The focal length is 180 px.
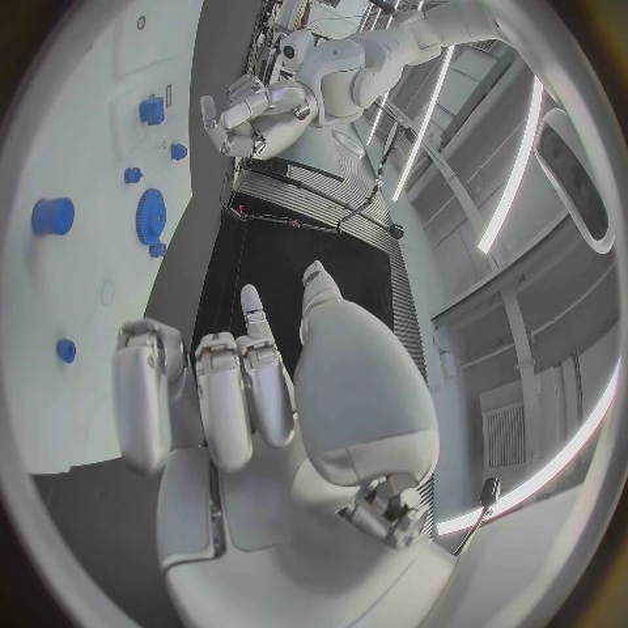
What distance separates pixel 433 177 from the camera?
8.089ft

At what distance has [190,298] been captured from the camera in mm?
431

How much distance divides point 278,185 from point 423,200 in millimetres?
3100

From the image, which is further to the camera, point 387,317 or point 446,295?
point 446,295

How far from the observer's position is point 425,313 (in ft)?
5.680

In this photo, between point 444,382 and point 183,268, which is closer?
point 183,268

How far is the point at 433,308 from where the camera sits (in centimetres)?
185.7

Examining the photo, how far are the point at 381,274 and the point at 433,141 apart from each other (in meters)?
2.846

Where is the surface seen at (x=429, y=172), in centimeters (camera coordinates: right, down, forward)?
(234.7, -219.3, 250.8)

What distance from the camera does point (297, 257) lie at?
3.386ft

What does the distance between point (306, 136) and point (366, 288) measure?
0.862m

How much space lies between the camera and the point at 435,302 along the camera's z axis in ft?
6.245

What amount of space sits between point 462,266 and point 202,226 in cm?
315.3

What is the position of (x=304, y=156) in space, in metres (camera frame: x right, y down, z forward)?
(-0.016, -0.506, 0.603)

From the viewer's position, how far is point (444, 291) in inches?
84.58

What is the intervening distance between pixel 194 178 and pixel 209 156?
9.8cm

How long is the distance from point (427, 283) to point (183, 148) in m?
2.484

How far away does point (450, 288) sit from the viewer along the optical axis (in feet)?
7.229

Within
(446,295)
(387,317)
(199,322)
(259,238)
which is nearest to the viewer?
(199,322)

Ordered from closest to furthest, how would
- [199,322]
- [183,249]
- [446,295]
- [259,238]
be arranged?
1. [183,249]
2. [199,322]
3. [259,238]
4. [446,295]

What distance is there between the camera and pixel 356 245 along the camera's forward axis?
4.143 ft

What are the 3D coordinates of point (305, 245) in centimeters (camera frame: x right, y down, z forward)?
(-1.7, -34.4, 107.6)

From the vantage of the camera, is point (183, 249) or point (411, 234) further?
point (411, 234)
